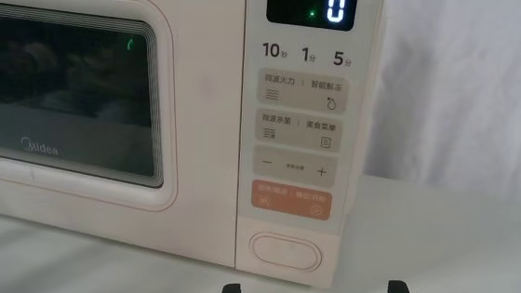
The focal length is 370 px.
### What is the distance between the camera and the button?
Approximately 28.5 cm.

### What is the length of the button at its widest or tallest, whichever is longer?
Approximately 5.7 cm.

